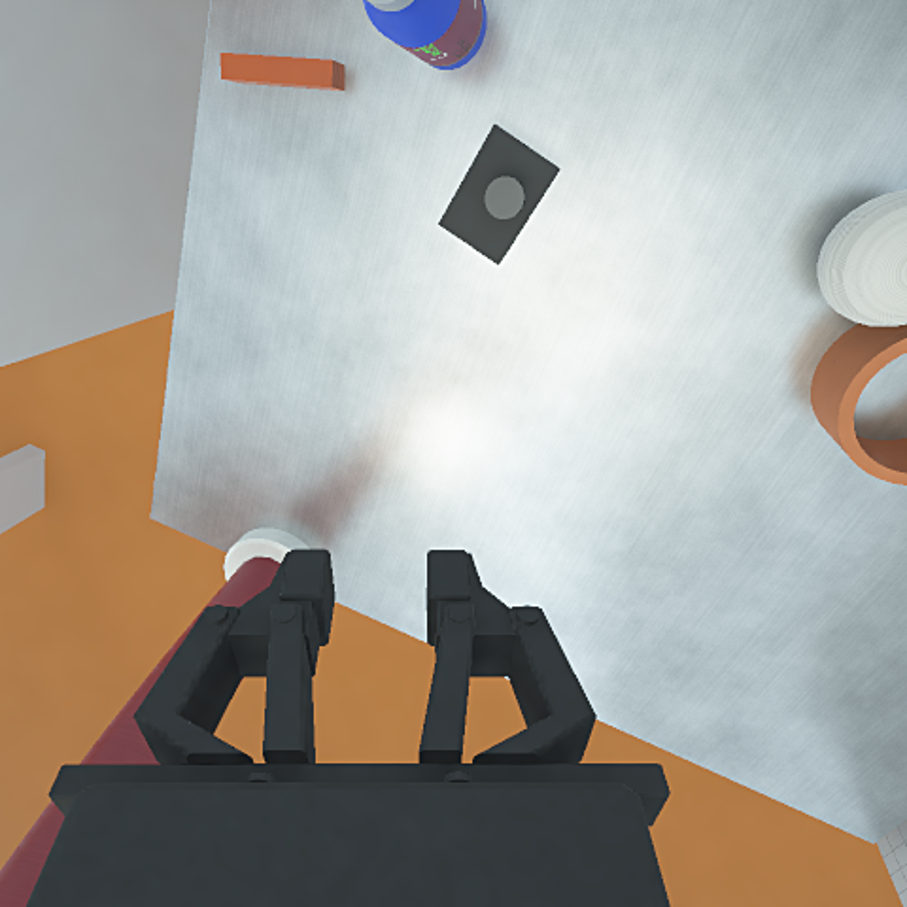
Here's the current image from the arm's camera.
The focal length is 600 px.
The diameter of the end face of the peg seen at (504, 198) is 2.3 centimetres.
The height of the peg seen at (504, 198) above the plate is 1.1 centimetres.
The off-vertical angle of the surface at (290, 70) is 90 deg.
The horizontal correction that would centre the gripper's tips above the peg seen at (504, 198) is 8.0 centimetres.
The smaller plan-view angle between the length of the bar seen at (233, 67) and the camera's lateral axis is 6 deg.
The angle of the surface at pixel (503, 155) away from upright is 90 deg.
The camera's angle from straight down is 28 deg.
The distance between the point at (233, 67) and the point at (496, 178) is 17.2 centimetres.
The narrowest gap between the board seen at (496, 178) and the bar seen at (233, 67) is 9.2 centimetres.
